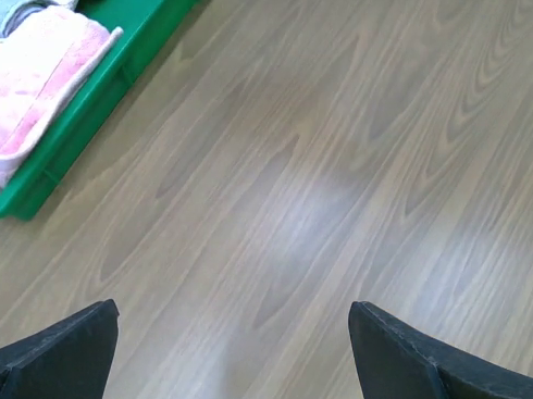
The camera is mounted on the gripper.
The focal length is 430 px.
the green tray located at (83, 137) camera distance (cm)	41.3
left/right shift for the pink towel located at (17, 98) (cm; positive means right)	-18.9
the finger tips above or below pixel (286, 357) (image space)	above
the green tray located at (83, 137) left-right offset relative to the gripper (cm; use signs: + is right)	-15.5
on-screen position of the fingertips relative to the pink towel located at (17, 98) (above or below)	below
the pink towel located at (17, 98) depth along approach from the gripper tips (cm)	25.1
